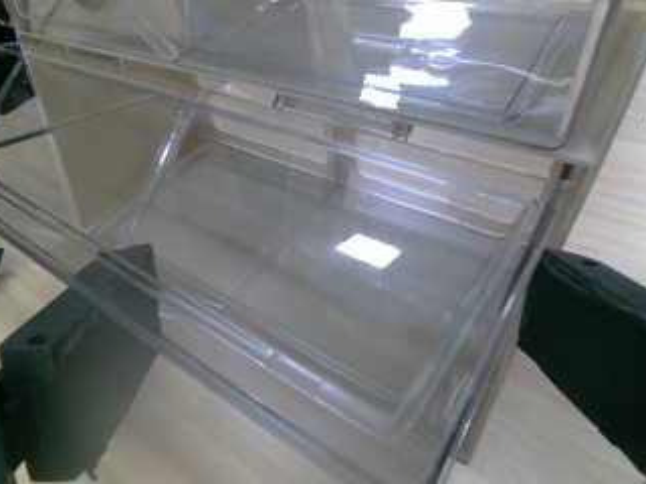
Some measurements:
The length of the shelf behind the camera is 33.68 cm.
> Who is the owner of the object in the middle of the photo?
The photo cannot tell.
> Say which is more distant from the camera: the spot at (537, 456) or the spot at (362, 289). Use a full sentence.
Of the spot at (537, 456) and the spot at (362, 289), the more distant from the viewpoint is the spot at (362, 289).
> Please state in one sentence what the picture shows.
The picture shows a cabinet with clear plastic drawers on a light wood-look surface, with dark gripper fingers at either side.
> Which sits further from the lens, the spot at (47, 444) or the spot at (515, 428)? Use a full sentence.
Out of the spot at (515, 428) and the spot at (47, 444), the one further from the camera is the spot at (515, 428).
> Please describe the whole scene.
A beige cabinet with transparent drawers stands on a pale surface with a wood grain, and the lower drawer is pulled open and appears empty. Bright light reflects off the clear plastic. Dark gripper fingers are visible at the left and right of the view.
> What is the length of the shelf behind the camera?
The shelf behind the camera is 33.68 cm long.
> What depth does the camera see the drawer located at (299, 263) at (m)? Use a full sentence.
The distance from the camera to the drawer located at (299, 263) is 0.250 m.
